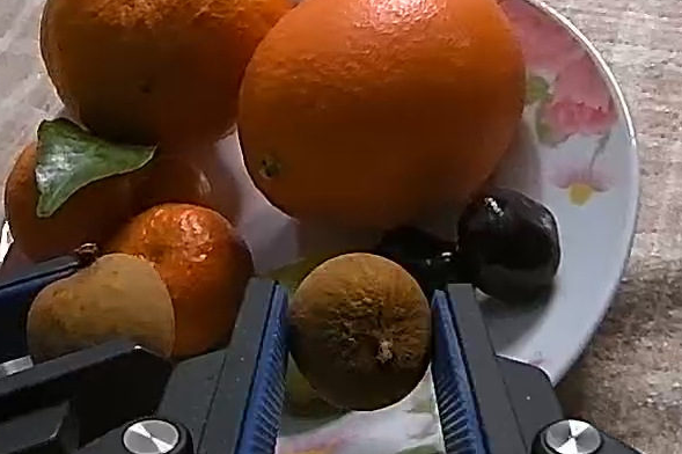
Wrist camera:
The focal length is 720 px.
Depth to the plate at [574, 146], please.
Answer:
From where the picture was taken, the plate at [574, 146] is about 17.2 centimetres away.
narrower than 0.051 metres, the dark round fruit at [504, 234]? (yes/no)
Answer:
Yes
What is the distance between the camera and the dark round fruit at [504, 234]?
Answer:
Measured from the camera, the dark round fruit at [504, 234] is 14.6 centimetres away.
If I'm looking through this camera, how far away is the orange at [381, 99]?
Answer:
The depth of the orange at [381, 99] is 15.1 centimetres.
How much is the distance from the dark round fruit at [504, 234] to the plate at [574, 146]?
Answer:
From the dark round fruit at [504, 234] to the plate at [574, 146] it is 3.9 centimetres.
